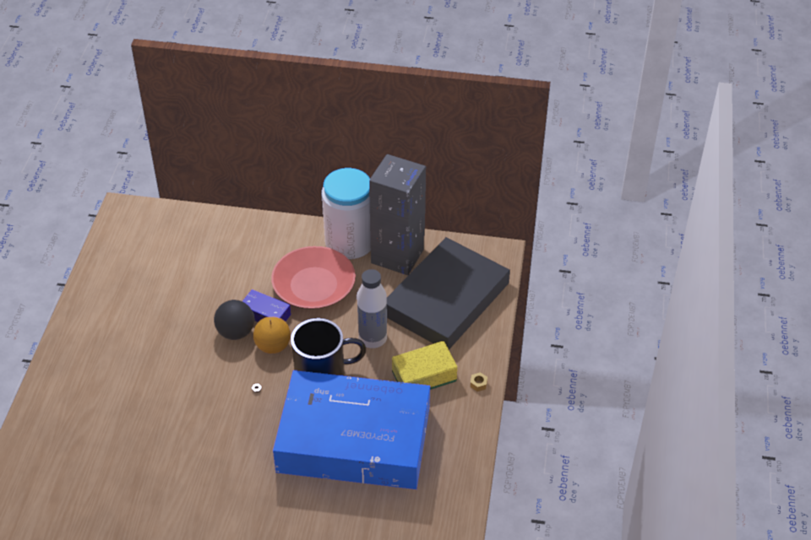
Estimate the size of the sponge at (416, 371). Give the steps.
True size ≈ 9.7 cm
Edge pixels: (395, 378), (453, 360)
Size in pixels = √((453 - 395)² + (378 - 360)²) = 61 px
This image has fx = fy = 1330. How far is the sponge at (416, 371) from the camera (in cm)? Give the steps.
Distance from the camera = focal length · true size / size in pixels = 1330 · 9.7 / 61 = 211.5 cm
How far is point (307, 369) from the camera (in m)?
2.086
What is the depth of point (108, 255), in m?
2.328
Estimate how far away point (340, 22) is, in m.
4.108
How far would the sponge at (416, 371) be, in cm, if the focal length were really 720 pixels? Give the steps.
Distance from the camera = focal length · true size / size in pixels = 720 · 9.7 / 61 = 114.5 cm
